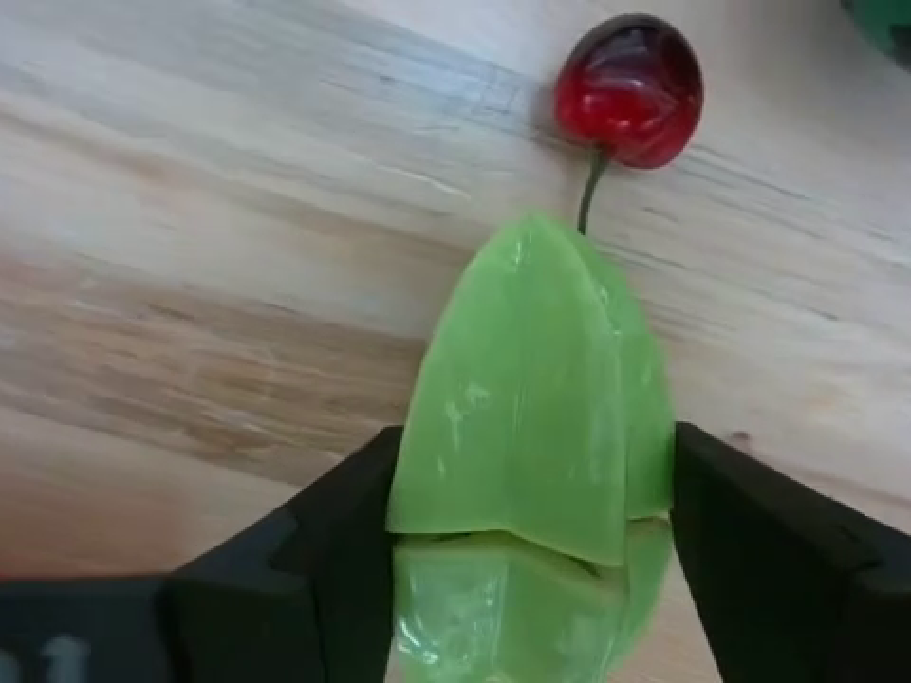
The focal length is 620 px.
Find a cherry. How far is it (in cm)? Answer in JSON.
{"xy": [629, 90], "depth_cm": 9.8}
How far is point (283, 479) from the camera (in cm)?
12.4
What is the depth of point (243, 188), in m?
0.11
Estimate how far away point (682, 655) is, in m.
0.14
